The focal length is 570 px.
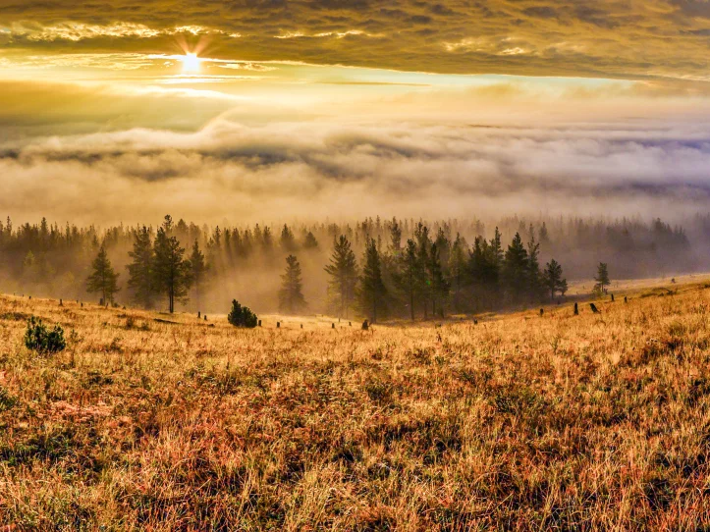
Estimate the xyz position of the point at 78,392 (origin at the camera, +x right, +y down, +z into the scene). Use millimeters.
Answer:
(-5085, 2305, 10296)

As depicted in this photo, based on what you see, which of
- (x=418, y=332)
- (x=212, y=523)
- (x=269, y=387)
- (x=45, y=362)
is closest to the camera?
(x=212, y=523)

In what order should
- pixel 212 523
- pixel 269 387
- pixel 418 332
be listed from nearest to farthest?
pixel 212 523 < pixel 269 387 < pixel 418 332

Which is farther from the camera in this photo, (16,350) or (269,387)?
(16,350)

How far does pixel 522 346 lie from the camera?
1468 cm

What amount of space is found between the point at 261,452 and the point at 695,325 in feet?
39.6

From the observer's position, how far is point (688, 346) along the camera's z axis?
1183 cm

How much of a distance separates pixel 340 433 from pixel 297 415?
1.19m

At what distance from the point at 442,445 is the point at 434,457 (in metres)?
0.62

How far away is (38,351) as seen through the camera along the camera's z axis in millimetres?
14820

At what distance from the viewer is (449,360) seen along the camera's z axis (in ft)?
43.9

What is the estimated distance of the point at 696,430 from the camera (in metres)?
7.29

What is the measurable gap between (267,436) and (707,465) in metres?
5.18

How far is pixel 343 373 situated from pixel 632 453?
21.4 ft

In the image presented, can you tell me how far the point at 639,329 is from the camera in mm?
15404

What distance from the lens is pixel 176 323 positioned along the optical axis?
126ft

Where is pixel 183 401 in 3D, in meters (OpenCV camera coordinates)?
(-2.96, 2.32, 9.68)

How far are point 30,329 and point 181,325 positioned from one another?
790 inches

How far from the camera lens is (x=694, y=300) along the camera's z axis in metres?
26.5

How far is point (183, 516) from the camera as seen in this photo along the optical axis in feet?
18.0

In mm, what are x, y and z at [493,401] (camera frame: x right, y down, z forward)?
(2213, 2189, 9300)

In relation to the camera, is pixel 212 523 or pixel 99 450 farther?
pixel 99 450

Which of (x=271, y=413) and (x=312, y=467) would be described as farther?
(x=271, y=413)
